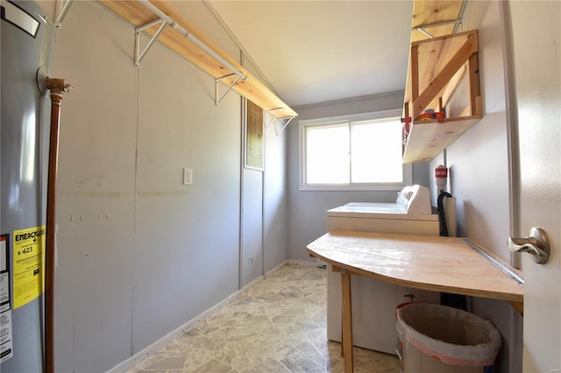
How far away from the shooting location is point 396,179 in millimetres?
3279

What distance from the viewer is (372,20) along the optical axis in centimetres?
210

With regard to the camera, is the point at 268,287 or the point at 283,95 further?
the point at 283,95

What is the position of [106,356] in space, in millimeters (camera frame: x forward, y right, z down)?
(1338, -988, 968)

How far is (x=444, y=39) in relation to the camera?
123 cm

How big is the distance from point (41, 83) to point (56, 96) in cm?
5

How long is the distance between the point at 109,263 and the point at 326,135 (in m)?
3.20

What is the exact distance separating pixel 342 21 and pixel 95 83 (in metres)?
2.00

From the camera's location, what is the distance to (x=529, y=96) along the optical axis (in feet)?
1.79

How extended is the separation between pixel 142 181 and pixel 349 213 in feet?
4.81

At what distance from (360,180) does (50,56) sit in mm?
3339

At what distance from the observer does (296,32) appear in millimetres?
2275

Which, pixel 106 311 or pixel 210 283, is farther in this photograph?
pixel 210 283

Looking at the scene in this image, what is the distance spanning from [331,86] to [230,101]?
1.48 metres

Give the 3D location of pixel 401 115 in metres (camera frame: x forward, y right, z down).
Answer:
(3.16, 1.63, -0.96)

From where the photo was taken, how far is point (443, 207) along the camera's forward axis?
1664mm

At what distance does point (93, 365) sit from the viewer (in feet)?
4.19

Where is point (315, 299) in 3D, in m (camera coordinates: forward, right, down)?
(2.45, 0.36, 1.17)

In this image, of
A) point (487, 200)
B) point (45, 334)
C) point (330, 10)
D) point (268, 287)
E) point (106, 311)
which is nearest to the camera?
point (45, 334)

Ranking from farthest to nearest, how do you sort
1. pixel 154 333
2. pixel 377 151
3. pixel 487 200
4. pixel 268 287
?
pixel 377 151, pixel 268 287, pixel 154 333, pixel 487 200

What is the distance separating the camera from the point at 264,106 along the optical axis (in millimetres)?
2779

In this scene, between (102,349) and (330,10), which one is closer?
(102,349)

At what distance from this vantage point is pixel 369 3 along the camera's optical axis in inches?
76.1
